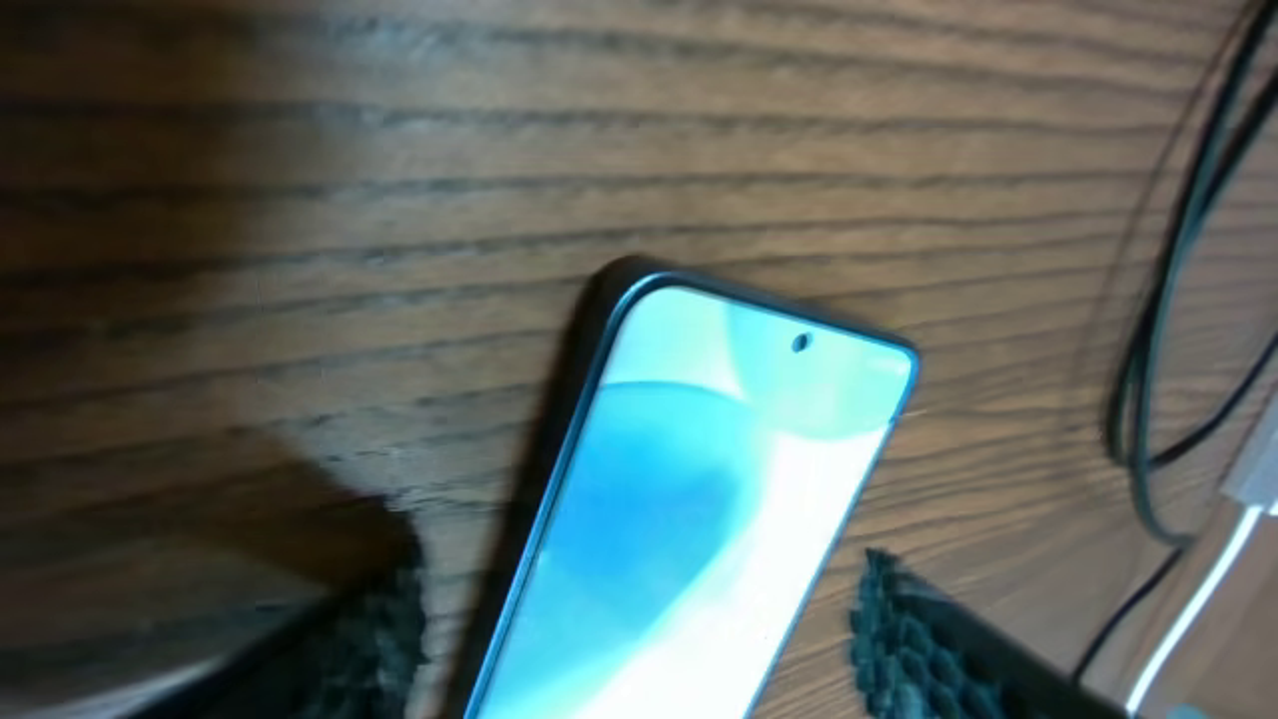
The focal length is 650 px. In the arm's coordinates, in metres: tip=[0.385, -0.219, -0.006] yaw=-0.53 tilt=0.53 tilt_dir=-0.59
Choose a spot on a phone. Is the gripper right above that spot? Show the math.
Phone: at (729, 402)
Going straight down, the gripper lands at: (602, 545)
Gap right in the picture: about 0.023 m
Gap up in the picture: about 0.019 m
Picture right, in the arm's axes = (cos(yaw), sin(yaw)) = (cos(-0.53), sin(-0.53)) = (0.863, -0.506)
Picture up, in the arm's axes = (-sin(yaw), cos(yaw)) = (0.506, 0.863)
Move = gap right * picture right + gap up * picture up = 0.023 * (0.863, -0.506) + 0.019 * (0.506, 0.863) = (0.029, 0.005) m
Target = tip + move = (0.385, -0.219) + (0.029, 0.005) = (0.414, -0.214) m
Distance to move = sqrt(0.029^2 + 0.005^2) = 0.029 m
Lined up (within 0.02 m)? 0.029 >= 0.02, so no
